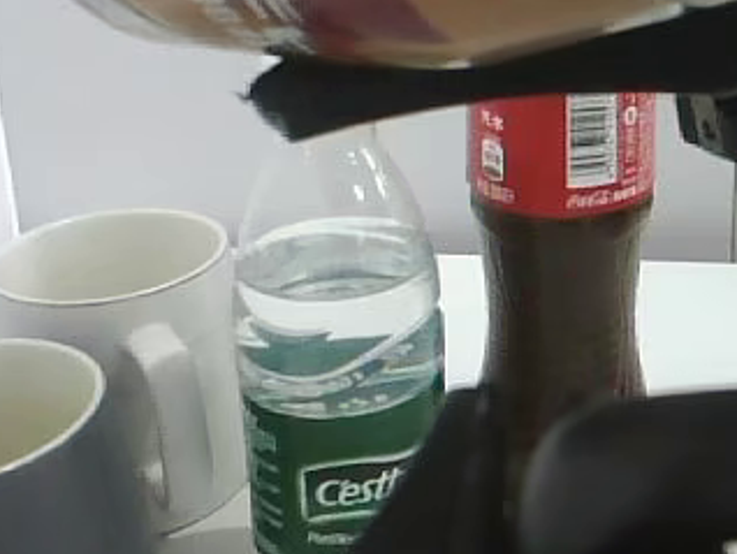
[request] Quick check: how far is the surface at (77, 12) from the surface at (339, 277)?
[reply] 37.1 centimeters.
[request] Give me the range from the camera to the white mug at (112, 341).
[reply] 37.6 centimeters.
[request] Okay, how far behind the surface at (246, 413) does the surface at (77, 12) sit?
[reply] 29.1 centimeters.
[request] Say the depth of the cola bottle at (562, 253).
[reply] 35.7 centimeters.
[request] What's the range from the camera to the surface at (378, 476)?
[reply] 32.3 centimeters.
